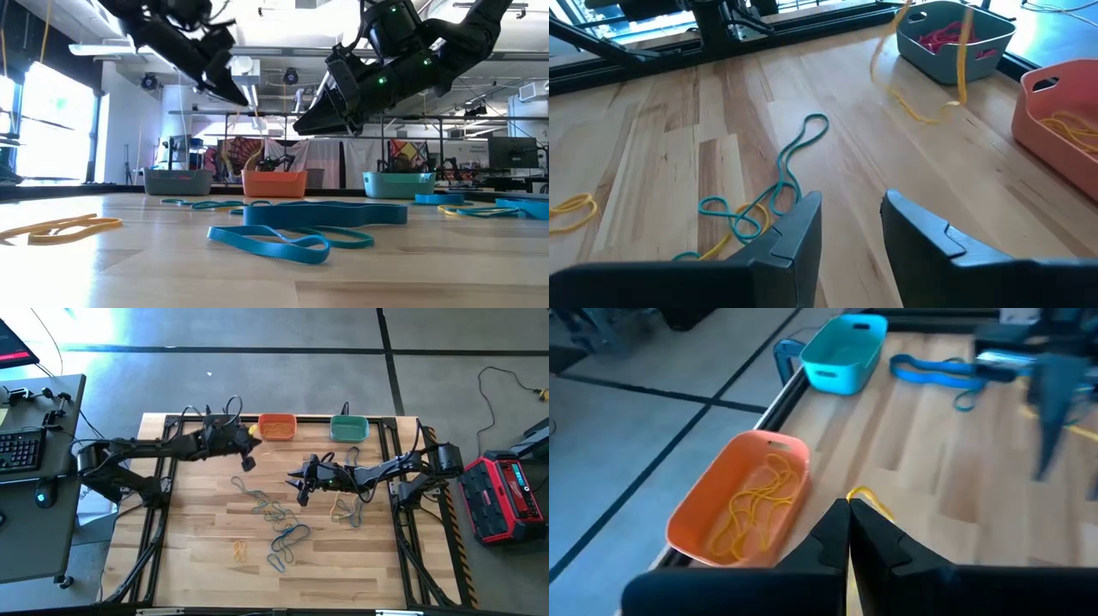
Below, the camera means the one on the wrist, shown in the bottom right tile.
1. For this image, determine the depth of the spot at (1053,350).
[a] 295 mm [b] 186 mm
[b]
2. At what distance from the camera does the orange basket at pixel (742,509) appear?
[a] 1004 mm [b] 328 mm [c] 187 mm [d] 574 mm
[b]
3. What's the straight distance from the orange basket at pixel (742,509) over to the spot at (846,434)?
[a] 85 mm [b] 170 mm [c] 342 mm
[b]
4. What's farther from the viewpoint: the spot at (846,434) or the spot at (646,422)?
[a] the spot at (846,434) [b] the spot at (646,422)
[b]
